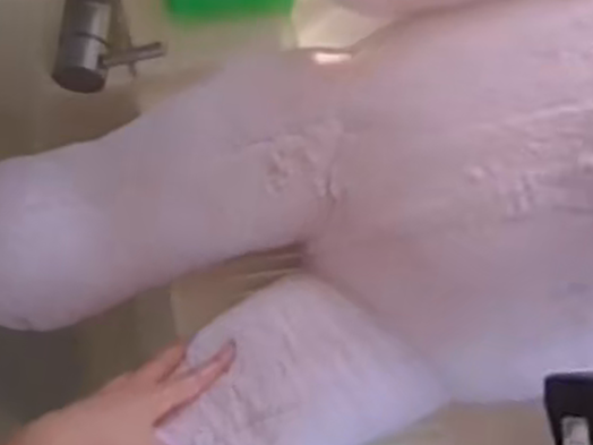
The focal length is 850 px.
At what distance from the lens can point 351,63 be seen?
62.0cm

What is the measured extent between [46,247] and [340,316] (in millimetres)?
211

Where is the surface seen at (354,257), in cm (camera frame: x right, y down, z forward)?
(3.5, 2.5, 60.4)

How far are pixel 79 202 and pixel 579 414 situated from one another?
344 millimetres

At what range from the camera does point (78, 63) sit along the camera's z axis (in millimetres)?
668

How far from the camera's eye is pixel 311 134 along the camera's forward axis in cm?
60.2

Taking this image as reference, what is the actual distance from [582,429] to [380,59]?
280 mm

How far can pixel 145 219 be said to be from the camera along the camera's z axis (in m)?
0.622

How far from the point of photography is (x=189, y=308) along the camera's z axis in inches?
26.99

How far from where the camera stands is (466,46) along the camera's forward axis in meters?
0.601

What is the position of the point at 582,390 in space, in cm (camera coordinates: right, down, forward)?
(13.1, 8.3, 45.0)

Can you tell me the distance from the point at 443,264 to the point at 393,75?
0.429ft

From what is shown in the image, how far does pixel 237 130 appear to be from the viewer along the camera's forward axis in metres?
0.608

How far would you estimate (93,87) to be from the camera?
0.669 metres

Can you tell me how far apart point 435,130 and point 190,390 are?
224 millimetres

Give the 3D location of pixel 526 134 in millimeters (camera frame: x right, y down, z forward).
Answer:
(126, -48, 559)

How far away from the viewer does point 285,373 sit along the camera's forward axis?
579 mm

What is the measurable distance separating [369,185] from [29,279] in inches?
9.57
